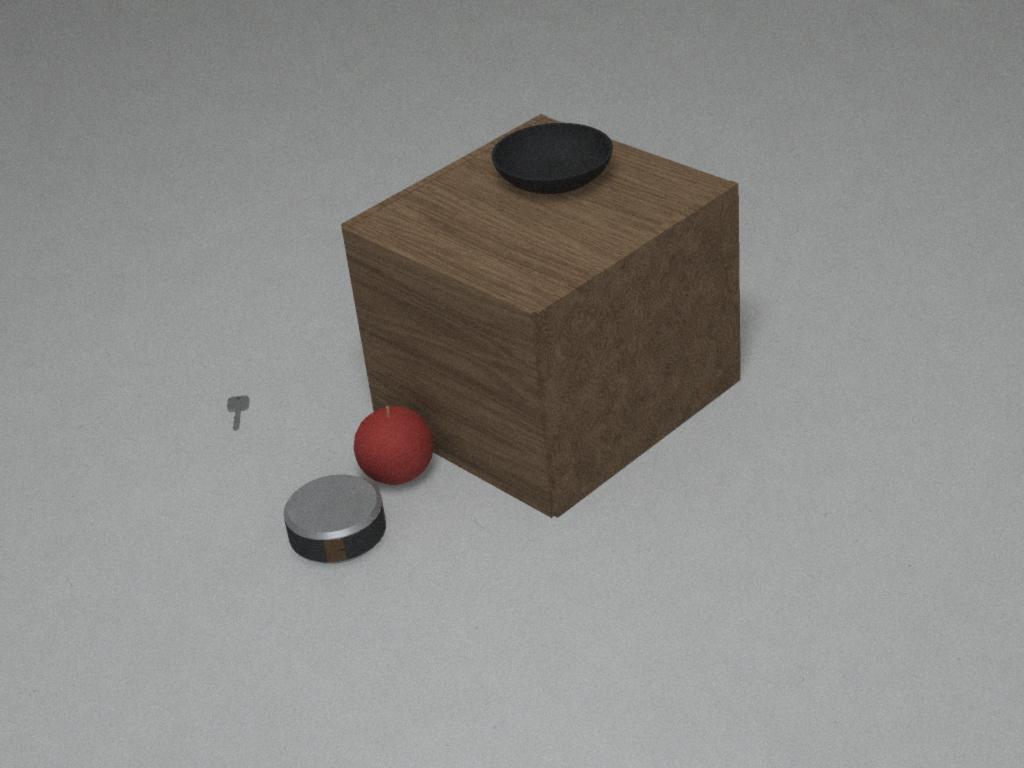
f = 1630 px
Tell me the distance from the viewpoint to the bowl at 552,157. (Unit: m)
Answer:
Approximately 1.48 meters.
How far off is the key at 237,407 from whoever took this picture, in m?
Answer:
Approximately 1.57 meters.
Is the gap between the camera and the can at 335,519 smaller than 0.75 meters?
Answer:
No.
